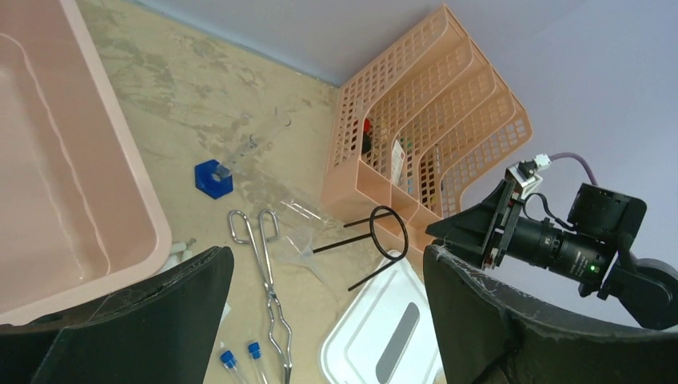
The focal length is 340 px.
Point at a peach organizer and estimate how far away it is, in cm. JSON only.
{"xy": [422, 102], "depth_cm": 65.5}
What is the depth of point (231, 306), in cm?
41.9
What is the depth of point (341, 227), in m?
0.612
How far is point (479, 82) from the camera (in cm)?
68.2
